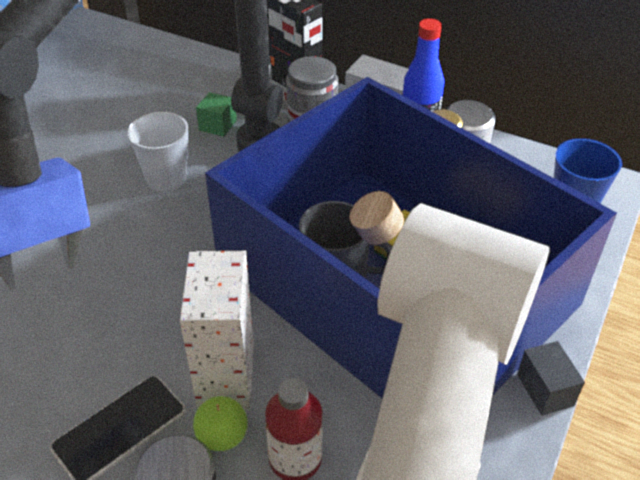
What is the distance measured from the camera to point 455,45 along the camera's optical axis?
1466mm

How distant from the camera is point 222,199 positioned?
970mm

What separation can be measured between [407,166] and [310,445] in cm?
47.8

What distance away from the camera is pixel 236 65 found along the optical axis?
4.721 feet

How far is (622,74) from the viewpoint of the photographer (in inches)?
53.11

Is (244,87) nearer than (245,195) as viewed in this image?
No

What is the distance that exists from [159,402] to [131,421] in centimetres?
3.9

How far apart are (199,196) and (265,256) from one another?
26.5 cm

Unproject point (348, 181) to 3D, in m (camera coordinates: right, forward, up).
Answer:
(0.044, 1.208, 0.091)

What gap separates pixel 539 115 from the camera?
58.22 inches

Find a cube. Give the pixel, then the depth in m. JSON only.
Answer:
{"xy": [215, 114], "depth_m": 1.261}

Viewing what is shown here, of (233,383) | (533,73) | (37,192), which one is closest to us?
(37,192)

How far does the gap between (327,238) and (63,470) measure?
1.469 ft

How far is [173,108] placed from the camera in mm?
1345

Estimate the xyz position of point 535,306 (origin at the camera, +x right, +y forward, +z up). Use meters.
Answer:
(0.241, 0.870, -0.074)

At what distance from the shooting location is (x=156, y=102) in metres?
1.36

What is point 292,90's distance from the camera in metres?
1.20

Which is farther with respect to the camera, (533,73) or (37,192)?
(533,73)

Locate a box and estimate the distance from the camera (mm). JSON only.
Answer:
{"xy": [293, 35], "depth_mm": 1247}
